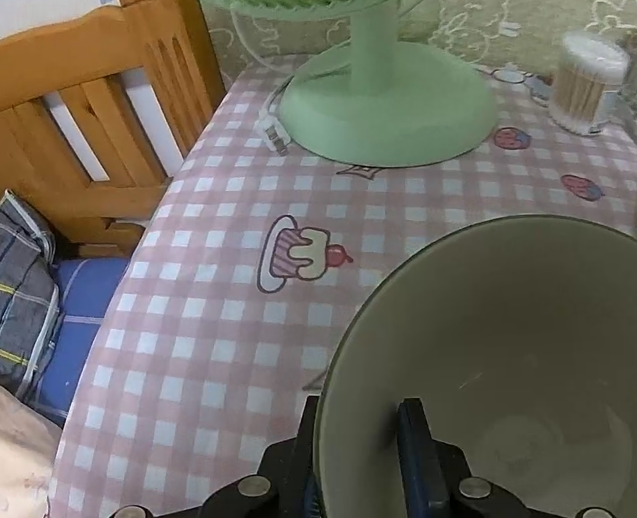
depth of pixel <106, 387>
Options: 7.9 inches | 5.5 inches
7.9 inches
Which is further off, pixel <340, 196> or pixel <442, 451>?
Options: pixel <340, 196> | pixel <442, 451>
pixel <340, 196>
Camera-to-pixel <598, 23> range?
Options: 10.8 inches | 21.8 inches
10.8 inches
Depth ordering question: pixel <182, 264> in front of pixel <196, 429> relative to the camera?
Options: Yes | No
No
How far apart are pixel <340, 196> and pixel <182, 264> in real space, point to point?
Options: 2.4 inches | 4.2 inches | 12.9 inches | 7.4 inches
4.2 inches
Pixel <247, 413> is how far from the camera?
Options: 7.3 inches | 15.8 inches
7.3 inches
Based on this photo, what's the distance between pixel <247, 413> and pixel <598, 23>?
Options: 17.1 inches | 118.4 inches | 32.6 inches | 62.1 inches
17.1 inches
What's the as-the-crow-flies distance from pixel <196, 429> to pixel <442, 451>?
Options: 8.0 inches | 11.6 inches | 5.5 inches | 3.7 inches
5.5 inches
